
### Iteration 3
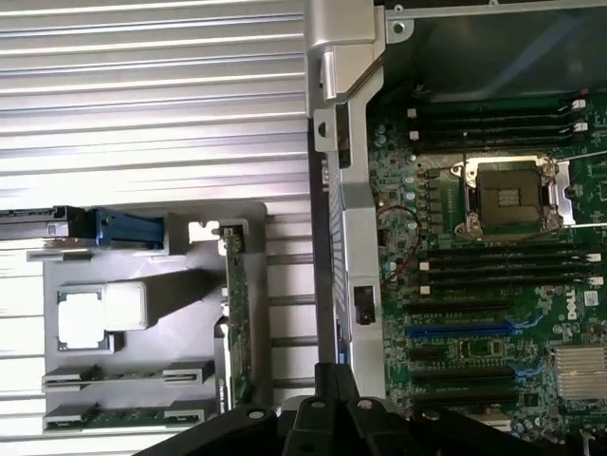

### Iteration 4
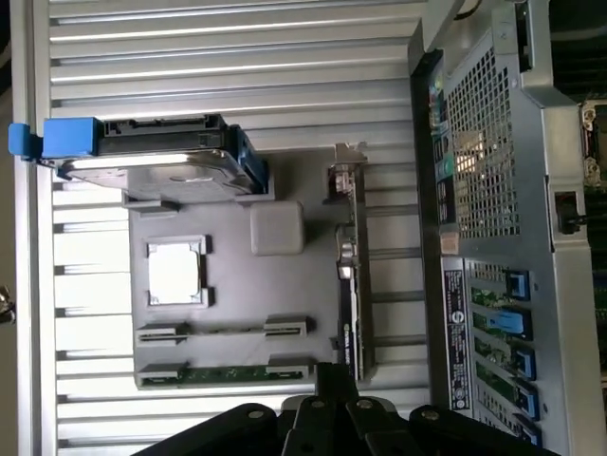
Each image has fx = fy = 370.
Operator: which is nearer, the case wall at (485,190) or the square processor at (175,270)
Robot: the case wall
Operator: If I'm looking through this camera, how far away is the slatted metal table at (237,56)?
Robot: about 35.7 centimetres
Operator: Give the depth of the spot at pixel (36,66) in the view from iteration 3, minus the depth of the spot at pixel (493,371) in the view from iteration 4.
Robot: 10.4 centimetres
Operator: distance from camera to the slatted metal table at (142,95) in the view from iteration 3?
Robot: about 37.7 centimetres
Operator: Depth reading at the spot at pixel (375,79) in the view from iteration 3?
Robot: about 21.1 centimetres
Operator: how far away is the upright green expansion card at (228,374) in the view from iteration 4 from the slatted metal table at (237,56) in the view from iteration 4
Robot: about 29.4 centimetres
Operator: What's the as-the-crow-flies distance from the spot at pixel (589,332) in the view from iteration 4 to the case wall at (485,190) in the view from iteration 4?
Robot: about 10.0 centimetres
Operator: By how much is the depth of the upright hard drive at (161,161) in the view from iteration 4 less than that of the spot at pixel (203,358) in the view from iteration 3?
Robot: 15.6 centimetres
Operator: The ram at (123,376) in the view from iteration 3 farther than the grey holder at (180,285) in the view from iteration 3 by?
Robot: about 5.3 centimetres
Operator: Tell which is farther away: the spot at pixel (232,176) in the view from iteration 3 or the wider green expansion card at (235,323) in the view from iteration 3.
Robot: the spot at pixel (232,176) in the view from iteration 3
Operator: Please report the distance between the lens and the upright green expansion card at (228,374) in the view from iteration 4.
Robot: about 32.2 centimetres
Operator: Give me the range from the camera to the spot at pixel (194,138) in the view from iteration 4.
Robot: about 19.3 centimetres
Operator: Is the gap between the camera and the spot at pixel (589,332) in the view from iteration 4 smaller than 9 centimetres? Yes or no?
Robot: no
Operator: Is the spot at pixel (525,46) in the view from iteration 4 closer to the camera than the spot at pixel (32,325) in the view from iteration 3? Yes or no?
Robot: yes
